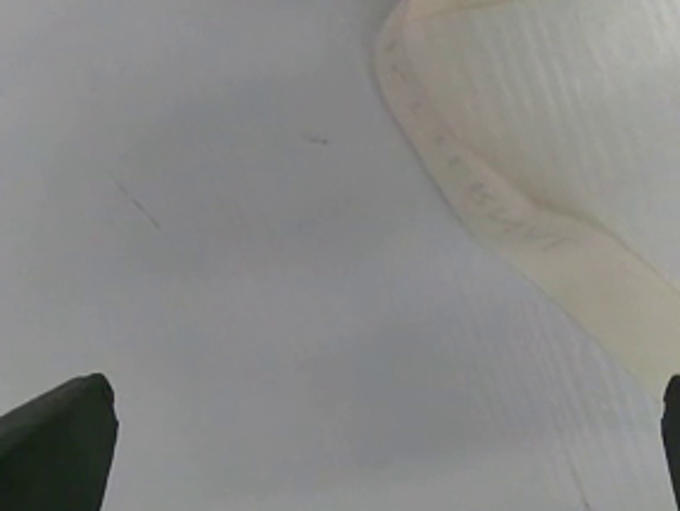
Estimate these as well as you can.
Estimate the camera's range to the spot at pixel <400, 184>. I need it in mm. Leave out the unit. 252
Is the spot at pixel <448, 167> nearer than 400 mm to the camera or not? yes
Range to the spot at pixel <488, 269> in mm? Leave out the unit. 253
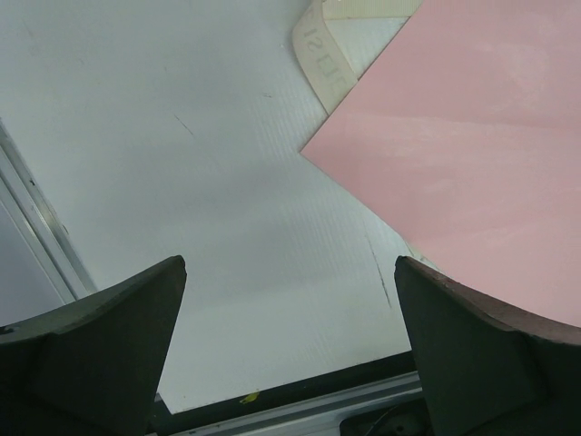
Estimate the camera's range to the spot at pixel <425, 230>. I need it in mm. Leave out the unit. 244
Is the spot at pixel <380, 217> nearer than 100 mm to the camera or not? no
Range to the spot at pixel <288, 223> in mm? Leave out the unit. 246
